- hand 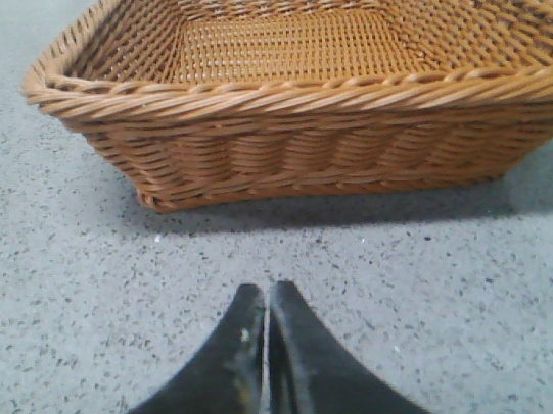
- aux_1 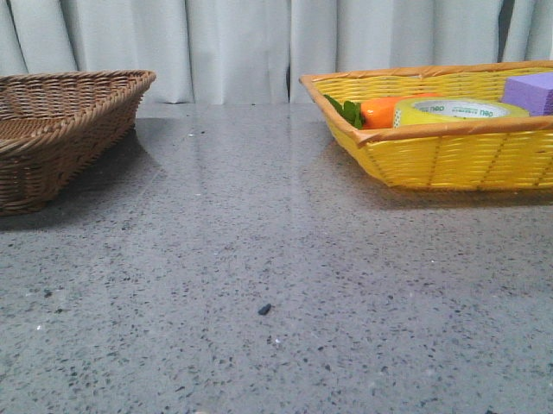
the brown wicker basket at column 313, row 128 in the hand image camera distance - 191 millimeters
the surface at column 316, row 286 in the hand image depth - 193 millimeters
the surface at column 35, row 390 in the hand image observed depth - 158 millimeters
